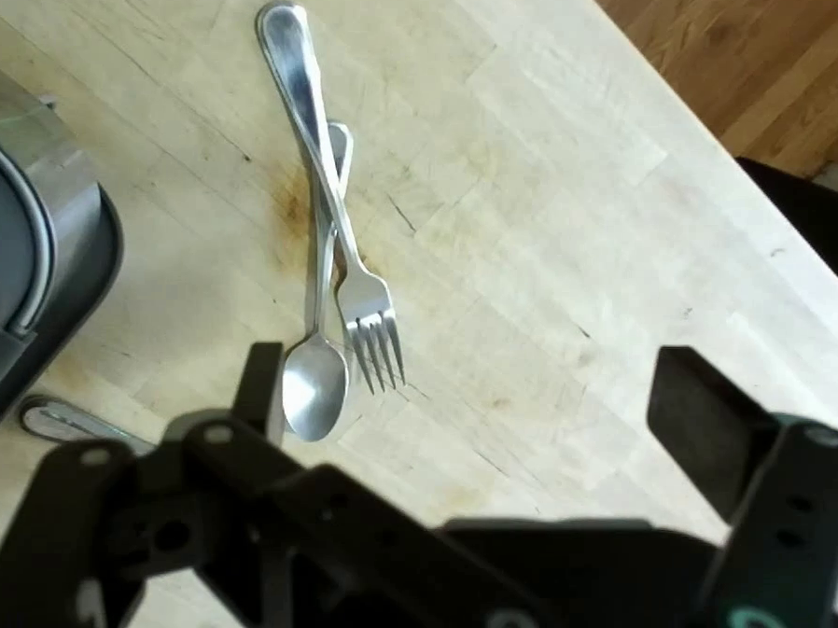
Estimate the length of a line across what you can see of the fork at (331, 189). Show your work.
Physical span ~ 18.4 cm
Opposite edges: (275, 2), (381, 357)
Span in pixels = sqrt((381 - 275)**2 + (357 - 2)**2) = 370 px
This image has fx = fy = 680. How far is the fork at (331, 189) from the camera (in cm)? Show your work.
Distance from the camera = focal length * physical span / span in pixels = 680 * 18.4 / 370 = 33.8 cm
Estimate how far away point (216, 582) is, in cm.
11.2
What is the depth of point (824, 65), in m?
1.207
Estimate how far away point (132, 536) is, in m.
0.108
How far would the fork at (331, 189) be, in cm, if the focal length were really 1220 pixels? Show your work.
Distance from the camera = focal length * physical span / span in pixels = 1220 * 18.4 / 370 = 60.7 cm
